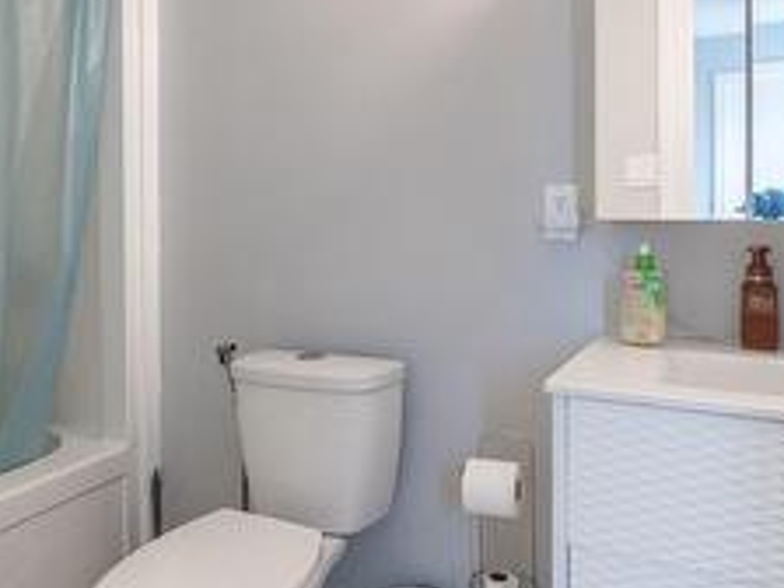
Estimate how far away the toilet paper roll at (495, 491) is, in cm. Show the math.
Edges: (460, 488), (523, 488)
Physical size ≈ 11.4 cm
Size in the image = 523 − 460 = 63 px
Focal length ≈ 770 px
Distance = focal length × physical size ÷ size in the image = 770 × 11.4 ÷ 63 = 139.3 cm
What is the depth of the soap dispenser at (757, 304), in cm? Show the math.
Edges: (760, 243), (759, 352)
Physical size ≈ 19.3 cm
Size in the image = √((760 − 759)² + (352 − 243)²) = 109 px
Distance = focal length × physical size ÷ size in the image = 770 × 19.3 ÷ 109 = 136.3 cm
